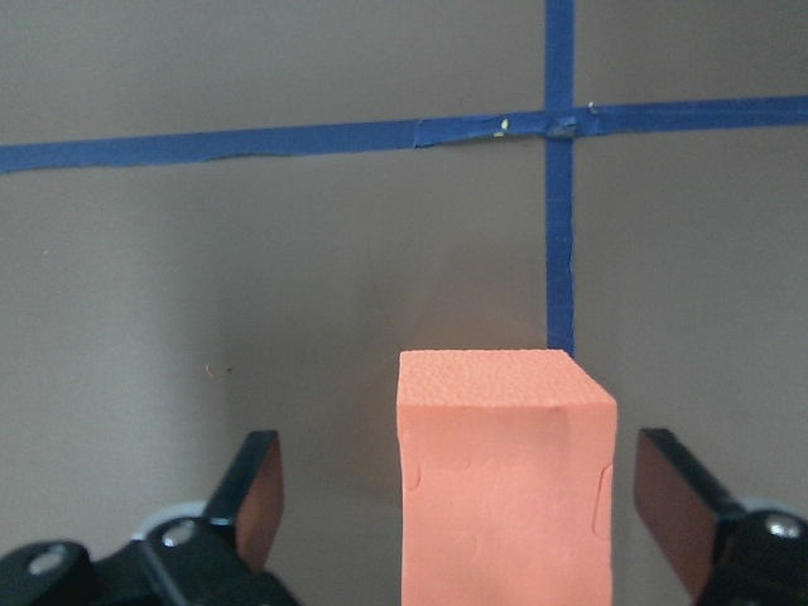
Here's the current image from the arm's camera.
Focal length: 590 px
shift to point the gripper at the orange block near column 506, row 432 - Right 1.3 centimetres and up 0.4 centimetres
